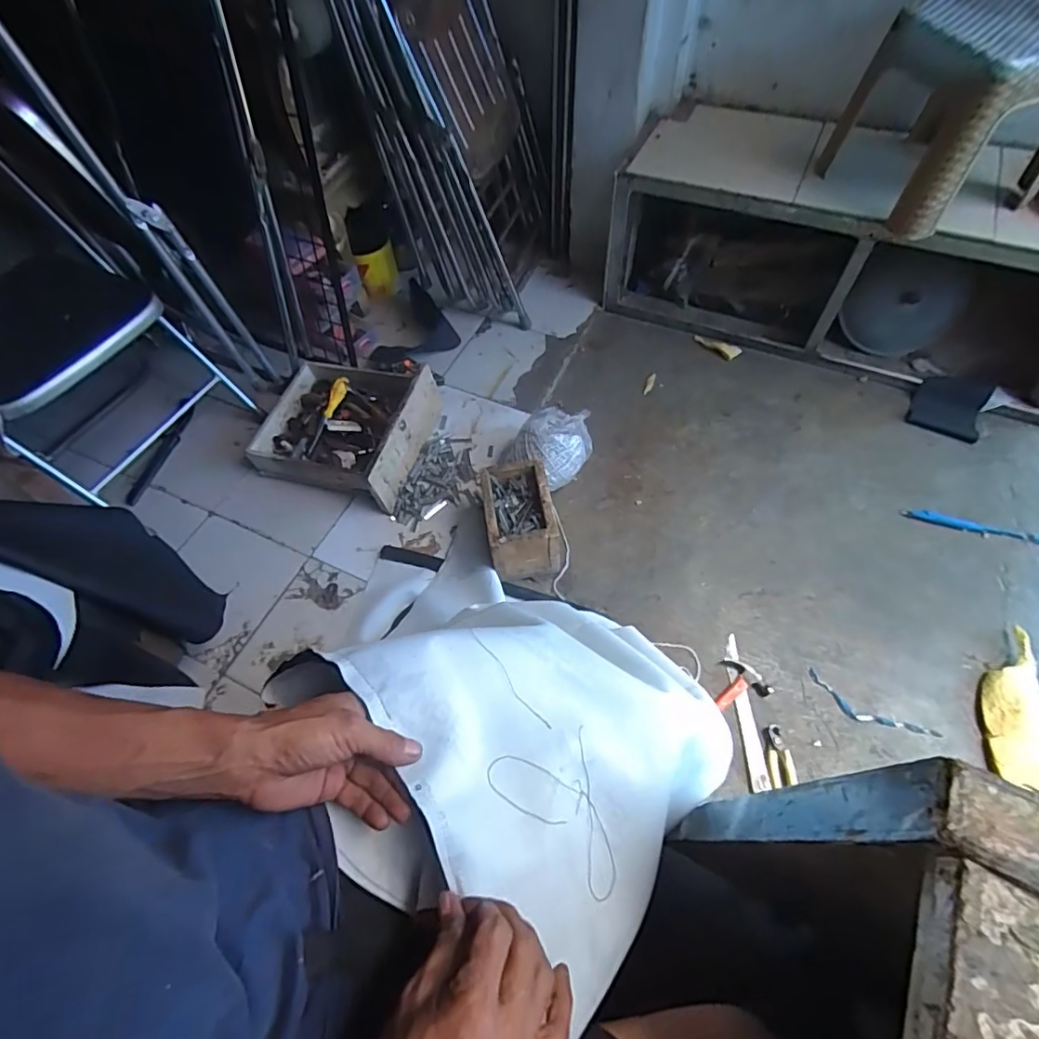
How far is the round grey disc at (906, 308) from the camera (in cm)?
134.5
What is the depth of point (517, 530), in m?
1.10
